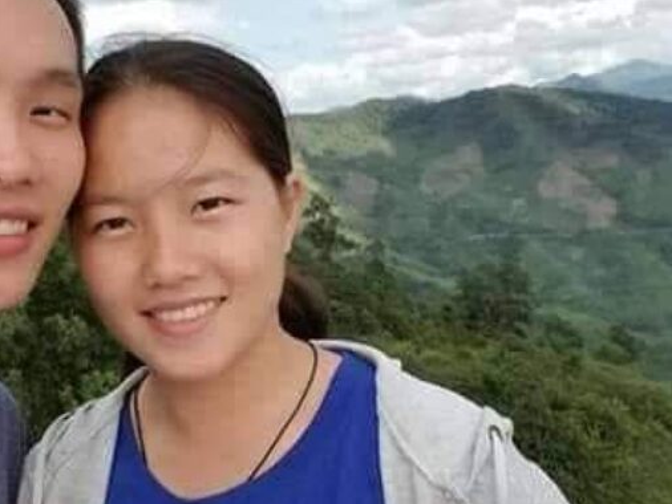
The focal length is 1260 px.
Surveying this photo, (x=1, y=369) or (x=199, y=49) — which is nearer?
(x=199, y=49)

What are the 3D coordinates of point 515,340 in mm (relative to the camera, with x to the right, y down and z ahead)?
(7492, 3684, 52731)

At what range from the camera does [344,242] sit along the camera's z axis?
151 feet

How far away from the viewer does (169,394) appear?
1.67 metres

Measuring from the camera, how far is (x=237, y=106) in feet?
5.25

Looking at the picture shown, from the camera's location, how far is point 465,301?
55.1 metres

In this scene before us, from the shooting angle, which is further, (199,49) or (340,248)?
(340,248)

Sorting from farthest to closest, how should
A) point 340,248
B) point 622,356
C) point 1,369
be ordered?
point 622,356 > point 340,248 > point 1,369

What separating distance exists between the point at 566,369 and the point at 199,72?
46.9 meters

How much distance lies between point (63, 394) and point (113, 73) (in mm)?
20179

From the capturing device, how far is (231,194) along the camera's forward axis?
1.58 meters

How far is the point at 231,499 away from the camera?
1546mm

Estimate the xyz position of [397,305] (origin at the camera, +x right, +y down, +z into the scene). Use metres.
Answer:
(2.32, 2.03, 47.59)

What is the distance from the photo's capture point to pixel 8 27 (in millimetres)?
1543

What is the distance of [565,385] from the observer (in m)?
42.4

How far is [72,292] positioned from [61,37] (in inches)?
813

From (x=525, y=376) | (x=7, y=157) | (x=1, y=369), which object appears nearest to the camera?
(x=7, y=157)

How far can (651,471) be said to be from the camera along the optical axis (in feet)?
140

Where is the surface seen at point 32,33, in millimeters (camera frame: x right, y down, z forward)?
(-379, -273, 1561)

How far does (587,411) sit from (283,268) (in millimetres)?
39098

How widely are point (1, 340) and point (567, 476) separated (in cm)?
2014

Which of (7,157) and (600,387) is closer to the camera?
(7,157)

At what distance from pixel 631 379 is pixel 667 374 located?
25027 millimetres
